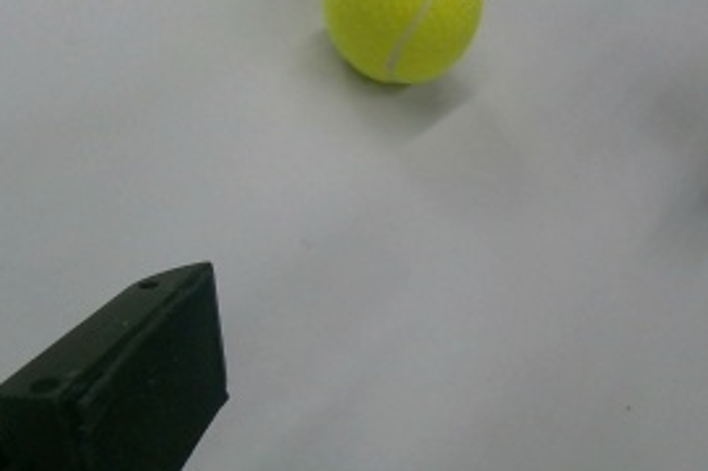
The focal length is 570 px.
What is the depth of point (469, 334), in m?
0.216
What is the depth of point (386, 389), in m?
0.195
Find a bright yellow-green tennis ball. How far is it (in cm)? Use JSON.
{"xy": [404, 11], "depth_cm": 21.1}
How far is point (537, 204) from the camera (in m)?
0.258
